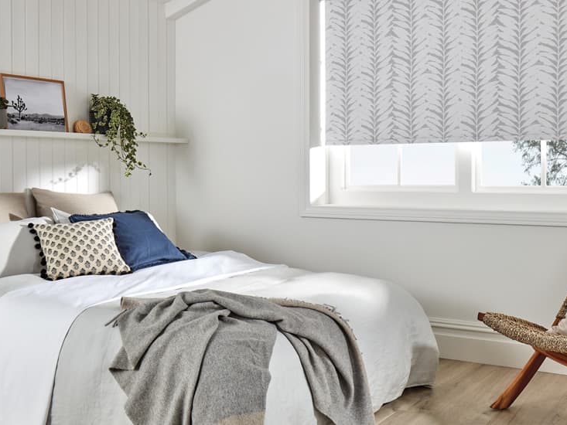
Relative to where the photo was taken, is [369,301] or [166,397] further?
[369,301]

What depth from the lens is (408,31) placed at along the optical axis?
393 centimetres

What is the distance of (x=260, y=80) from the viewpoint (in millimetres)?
4510

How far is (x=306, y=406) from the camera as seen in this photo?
225cm

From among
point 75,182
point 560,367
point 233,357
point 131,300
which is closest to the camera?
point 233,357

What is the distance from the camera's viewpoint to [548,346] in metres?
2.60

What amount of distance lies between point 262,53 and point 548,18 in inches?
72.7

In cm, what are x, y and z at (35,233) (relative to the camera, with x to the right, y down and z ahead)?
(-129, 11, 340)

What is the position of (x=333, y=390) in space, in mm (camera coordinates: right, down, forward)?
(179, 646, 2377)

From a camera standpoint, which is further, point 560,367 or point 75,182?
point 75,182

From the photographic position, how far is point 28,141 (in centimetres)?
400

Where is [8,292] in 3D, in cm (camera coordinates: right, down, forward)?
(-122, 35, 289)

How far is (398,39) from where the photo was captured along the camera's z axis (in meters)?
3.97

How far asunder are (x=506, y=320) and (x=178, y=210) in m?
2.84

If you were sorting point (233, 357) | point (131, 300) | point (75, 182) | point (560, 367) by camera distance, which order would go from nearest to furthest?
point (233, 357) < point (131, 300) < point (560, 367) < point (75, 182)

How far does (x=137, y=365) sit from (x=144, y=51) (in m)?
3.06

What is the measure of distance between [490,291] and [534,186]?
2.13 feet

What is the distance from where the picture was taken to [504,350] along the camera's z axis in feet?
12.0

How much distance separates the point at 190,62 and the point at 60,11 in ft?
3.43

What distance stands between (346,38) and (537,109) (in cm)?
130

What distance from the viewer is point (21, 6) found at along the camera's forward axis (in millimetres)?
3955

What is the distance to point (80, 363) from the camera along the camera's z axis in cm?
241

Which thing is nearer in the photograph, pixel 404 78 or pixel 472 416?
pixel 472 416
